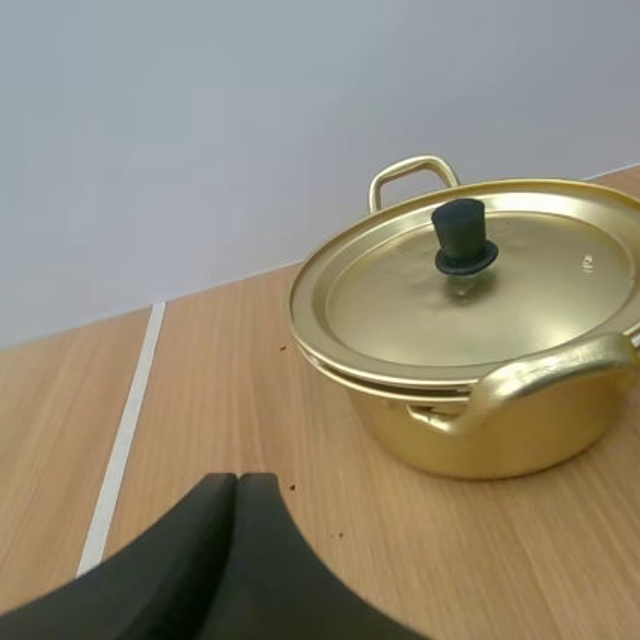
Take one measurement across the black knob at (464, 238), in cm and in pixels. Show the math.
Real size ~ 3.3 cm
Edge pixels: (459, 198), (469, 275)
Size in pixels = sqrt((469 - 459)**2 + (275 - 198)**2) = 78 px
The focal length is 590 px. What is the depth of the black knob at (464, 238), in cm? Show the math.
Distance = focal length * real size / size in pixels = 590 * 3.3 / 78 = 25.0 cm
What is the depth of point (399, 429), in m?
0.243
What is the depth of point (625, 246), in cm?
24.7
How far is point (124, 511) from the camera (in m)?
0.304
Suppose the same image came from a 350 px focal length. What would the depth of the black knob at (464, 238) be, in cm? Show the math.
Distance = focal length * real size / size in pixels = 350 * 3.3 / 78 = 14.8 cm
